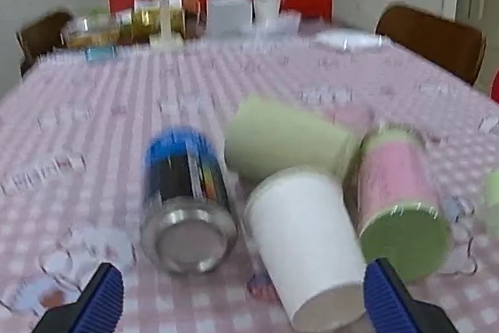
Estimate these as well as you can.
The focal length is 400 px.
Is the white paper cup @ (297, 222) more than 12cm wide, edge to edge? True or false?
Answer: False.
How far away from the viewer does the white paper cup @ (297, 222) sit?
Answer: Roughly 24.4cm.
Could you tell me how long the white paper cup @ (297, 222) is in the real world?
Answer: Roughly 10.8cm.
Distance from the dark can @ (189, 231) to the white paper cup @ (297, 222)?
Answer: Roughly 6.9cm.
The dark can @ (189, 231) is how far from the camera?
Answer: Roughly 25.5cm.
